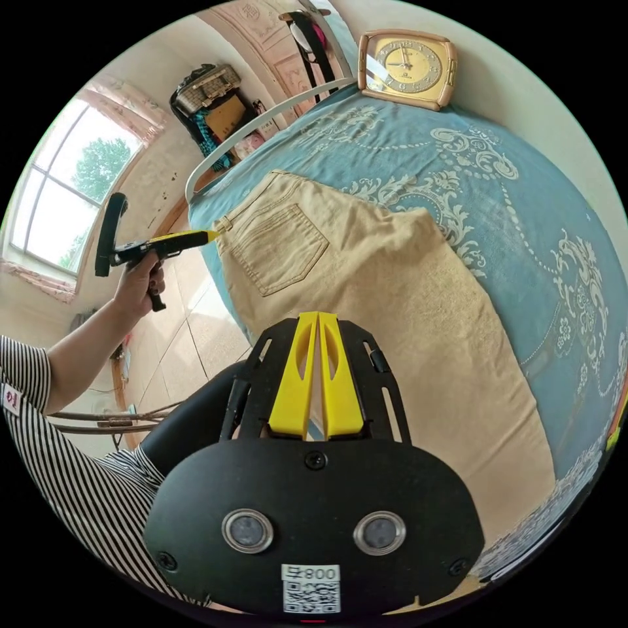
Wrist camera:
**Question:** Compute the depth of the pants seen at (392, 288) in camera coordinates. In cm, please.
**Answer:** 20.1 cm

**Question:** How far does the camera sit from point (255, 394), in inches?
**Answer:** 2.7 in

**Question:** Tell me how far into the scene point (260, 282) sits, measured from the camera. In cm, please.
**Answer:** 25.9 cm

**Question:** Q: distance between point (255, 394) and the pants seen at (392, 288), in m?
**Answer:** 0.187 m

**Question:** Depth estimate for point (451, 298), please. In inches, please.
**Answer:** 7.0 in

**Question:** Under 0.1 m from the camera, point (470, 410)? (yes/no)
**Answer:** no

